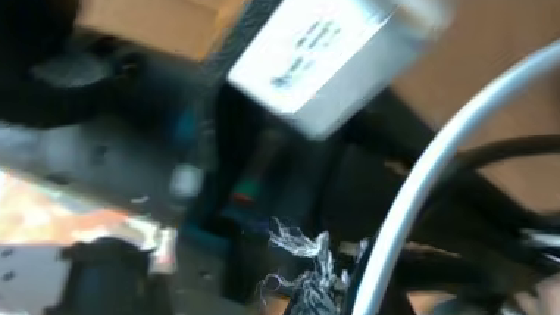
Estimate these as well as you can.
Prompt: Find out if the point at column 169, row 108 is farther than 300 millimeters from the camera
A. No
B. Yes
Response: A

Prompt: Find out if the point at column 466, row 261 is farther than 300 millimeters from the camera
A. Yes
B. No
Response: B

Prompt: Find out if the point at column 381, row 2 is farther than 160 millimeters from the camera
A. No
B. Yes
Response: A

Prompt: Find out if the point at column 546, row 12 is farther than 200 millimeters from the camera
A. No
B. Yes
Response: B

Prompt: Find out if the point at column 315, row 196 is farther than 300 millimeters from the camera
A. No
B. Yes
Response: A

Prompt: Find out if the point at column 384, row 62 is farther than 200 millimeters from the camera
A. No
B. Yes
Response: A

